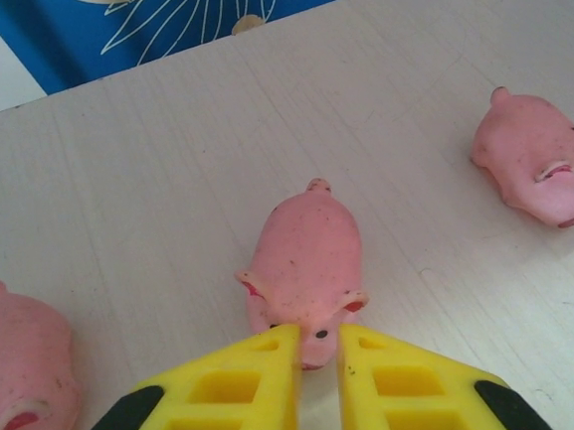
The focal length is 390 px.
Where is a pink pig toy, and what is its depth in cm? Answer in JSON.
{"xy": [302, 278], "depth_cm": 9.7}
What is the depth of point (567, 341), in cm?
11.5
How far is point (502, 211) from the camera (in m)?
0.136
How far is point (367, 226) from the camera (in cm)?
13.2
